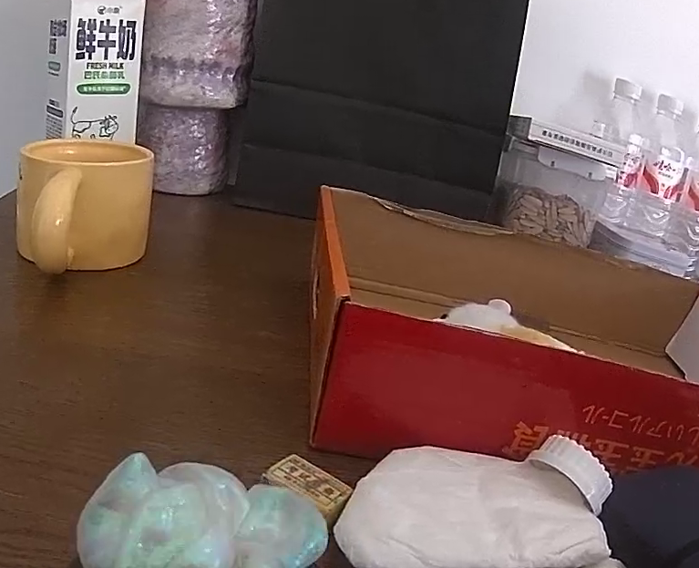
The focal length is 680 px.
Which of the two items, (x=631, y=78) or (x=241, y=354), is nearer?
(x=241, y=354)

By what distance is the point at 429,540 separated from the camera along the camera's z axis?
0.226 meters

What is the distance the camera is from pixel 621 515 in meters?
0.262

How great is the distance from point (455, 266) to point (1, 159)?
0.581 metres

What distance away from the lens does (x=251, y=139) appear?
2.193 ft

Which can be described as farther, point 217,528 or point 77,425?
point 77,425

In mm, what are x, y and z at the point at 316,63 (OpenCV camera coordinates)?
(-24, -218, 649)

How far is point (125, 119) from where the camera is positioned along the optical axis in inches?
24.14

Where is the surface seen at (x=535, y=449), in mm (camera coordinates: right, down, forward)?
(87, 71, 299)

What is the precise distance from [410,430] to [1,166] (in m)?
0.688

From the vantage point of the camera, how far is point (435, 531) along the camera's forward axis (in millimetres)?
231

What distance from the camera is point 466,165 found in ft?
2.228

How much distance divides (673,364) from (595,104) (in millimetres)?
373

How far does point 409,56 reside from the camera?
64.8cm

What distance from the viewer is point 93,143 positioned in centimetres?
49.0

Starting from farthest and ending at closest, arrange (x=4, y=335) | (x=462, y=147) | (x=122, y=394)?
(x=462, y=147) → (x=4, y=335) → (x=122, y=394)

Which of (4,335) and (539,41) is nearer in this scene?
(4,335)

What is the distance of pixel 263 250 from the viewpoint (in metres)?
0.556

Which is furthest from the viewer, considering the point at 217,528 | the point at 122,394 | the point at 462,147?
the point at 462,147

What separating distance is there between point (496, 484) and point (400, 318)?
78 mm

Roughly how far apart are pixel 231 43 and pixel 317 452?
1.551 ft

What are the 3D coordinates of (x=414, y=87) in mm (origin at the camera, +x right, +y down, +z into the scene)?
(69, -195, 657)

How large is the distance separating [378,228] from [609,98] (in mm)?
449
